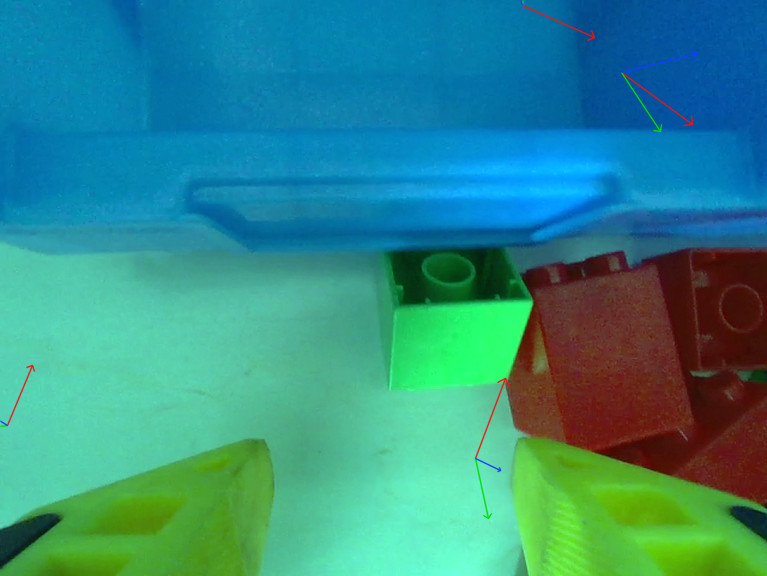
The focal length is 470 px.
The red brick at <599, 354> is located 5.3 centimeters from the end effector's fingertips.
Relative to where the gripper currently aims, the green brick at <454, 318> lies 1.4 centimeters right and 2.0 centimeters up.
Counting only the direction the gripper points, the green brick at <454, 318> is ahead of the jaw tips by 2.3 centimeters.
